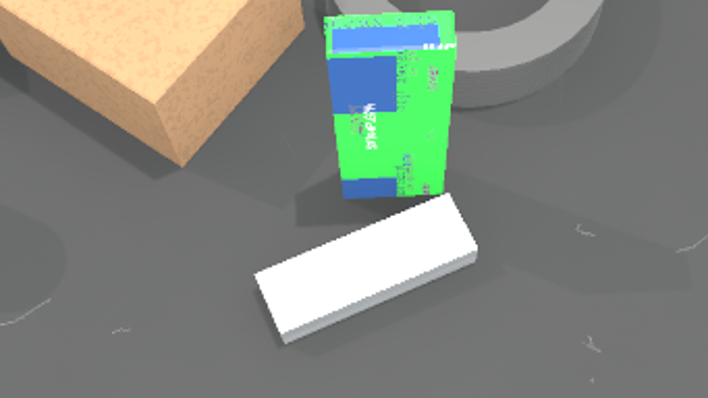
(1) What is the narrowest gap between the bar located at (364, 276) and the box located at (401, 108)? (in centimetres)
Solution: 0.5
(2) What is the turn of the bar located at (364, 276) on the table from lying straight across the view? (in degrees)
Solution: 24
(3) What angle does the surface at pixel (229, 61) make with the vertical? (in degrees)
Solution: 0
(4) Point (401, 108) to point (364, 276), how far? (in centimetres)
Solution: 6.1
